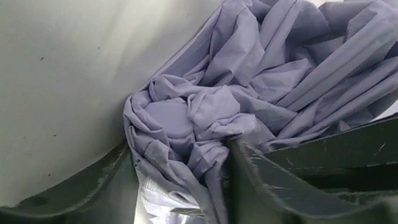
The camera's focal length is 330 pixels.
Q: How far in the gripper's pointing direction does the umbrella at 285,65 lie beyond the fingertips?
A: About 0.061 meters, forward only.
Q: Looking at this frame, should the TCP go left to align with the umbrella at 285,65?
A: No
